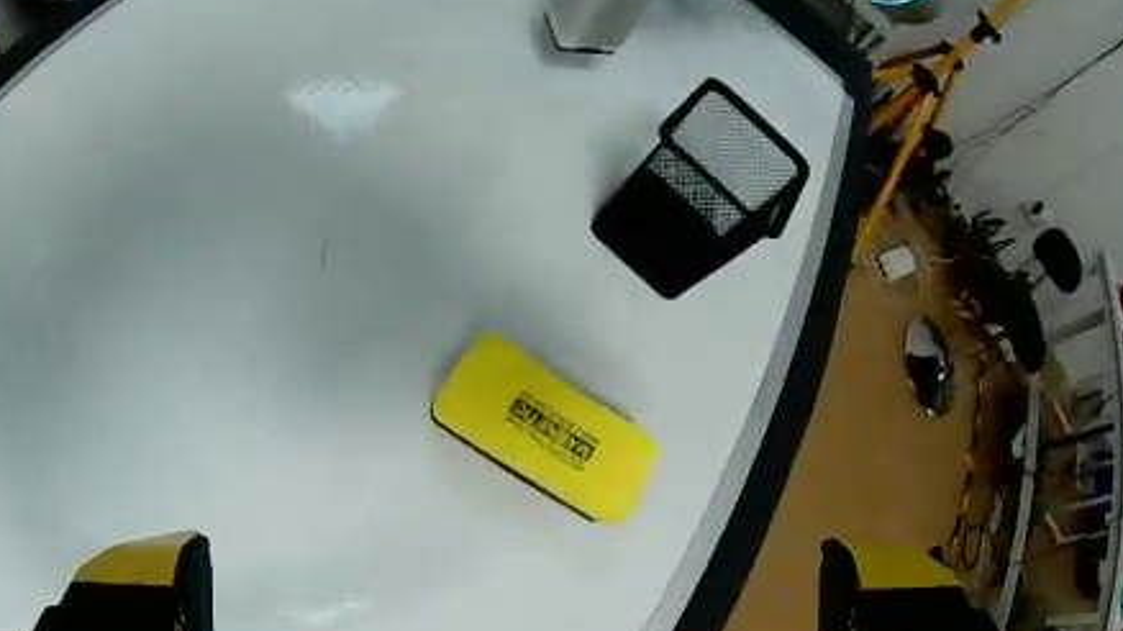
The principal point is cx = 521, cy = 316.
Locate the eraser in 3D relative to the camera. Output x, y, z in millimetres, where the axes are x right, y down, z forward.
(14, 53, 253)
